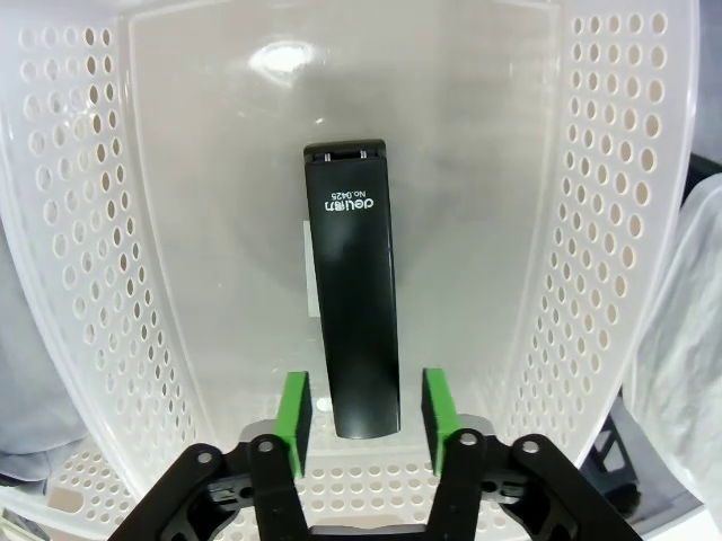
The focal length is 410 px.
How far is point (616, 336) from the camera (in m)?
0.136
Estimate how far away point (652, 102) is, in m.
0.100
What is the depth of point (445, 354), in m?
0.214
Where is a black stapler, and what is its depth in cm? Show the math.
Position in the image: (352, 283)
Endpoints: (317, 292), (394, 287)
Apparent size = sqrt((394 - 317)**2 + (292 - 287)**2) = 77 px
Actual size ~ 2.7 cm
Depth = focal length * actual size / apparent size = 410 * 2.7 / 77 = 14.4 cm
